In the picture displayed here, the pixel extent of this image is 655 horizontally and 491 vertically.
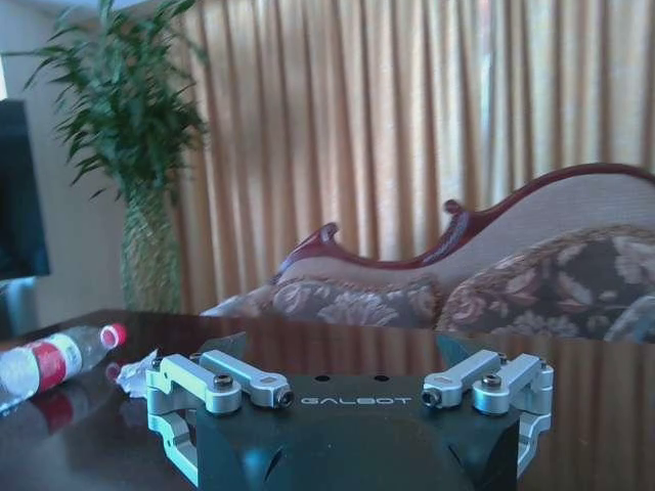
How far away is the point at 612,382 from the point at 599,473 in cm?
16.5

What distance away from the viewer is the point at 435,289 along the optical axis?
157.1 cm

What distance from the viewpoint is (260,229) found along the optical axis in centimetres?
268.9

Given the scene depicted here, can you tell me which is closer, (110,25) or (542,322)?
(542,322)

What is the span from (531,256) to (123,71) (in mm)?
1974

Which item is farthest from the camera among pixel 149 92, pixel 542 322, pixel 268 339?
pixel 149 92

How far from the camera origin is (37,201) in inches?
85.08

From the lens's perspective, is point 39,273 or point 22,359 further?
point 39,273

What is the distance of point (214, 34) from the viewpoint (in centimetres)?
258.9

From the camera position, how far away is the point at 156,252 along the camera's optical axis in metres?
2.145

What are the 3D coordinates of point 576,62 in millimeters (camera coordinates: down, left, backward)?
(-906, -1234, -1933)

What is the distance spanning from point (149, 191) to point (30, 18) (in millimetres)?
1387

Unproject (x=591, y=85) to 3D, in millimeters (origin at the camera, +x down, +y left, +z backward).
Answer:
(-790, -1293, -1918)

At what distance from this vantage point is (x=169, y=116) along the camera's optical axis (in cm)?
202.2

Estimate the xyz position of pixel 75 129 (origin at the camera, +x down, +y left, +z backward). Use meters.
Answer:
(-0.605, 1.258, -2.013)

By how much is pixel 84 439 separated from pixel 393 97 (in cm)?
220.0

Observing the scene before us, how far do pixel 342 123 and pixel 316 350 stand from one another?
2008mm

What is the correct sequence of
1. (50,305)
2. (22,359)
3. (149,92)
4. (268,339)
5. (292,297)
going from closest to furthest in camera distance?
(22,359)
(268,339)
(292,297)
(149,92)
(50,305)

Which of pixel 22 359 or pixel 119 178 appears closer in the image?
pixel 22 359

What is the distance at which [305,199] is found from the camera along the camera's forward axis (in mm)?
2539

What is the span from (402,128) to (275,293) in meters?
1.188

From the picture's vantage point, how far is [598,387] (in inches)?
16.37

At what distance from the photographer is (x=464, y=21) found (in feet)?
6.729
